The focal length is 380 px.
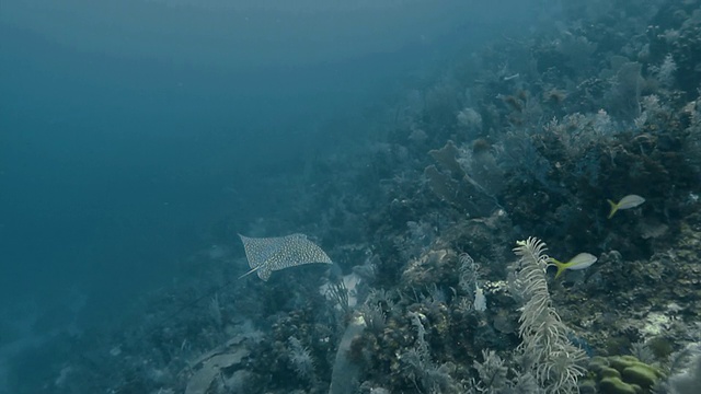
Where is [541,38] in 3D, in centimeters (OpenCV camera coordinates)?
(984, -815, 1977)

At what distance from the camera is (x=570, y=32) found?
586 inches

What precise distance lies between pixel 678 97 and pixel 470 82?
13413 mm

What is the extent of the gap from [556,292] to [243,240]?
591 cm

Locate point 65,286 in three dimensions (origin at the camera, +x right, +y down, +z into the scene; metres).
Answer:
(-17.81, 5.57, 23.97)

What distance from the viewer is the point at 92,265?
2461cm

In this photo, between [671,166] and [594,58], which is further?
[594,58]

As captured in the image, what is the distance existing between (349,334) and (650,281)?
10.3 ft

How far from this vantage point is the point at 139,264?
21.5 metres

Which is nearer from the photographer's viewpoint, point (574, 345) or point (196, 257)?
point (574, 345)

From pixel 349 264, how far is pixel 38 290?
82.8 feet

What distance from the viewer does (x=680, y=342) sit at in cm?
298

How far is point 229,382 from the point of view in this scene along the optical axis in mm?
5969

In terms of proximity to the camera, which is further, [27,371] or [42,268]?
[42,268]

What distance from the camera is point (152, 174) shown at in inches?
1763

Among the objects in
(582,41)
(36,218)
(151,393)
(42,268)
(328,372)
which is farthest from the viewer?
(36,218)

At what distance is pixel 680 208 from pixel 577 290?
1.51 metres

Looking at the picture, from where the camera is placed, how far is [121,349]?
46.3 ft

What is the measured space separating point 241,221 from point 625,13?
19.2 meters

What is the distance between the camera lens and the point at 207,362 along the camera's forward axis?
6.72m

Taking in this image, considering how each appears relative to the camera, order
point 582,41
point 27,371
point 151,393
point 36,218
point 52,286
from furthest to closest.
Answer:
point 36,218 > point 52,286 > point 27,371 > point 582,41 > point 151,393

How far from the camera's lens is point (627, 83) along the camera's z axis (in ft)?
24.7

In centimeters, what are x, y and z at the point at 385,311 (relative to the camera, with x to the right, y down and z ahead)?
(45, 150, 502)
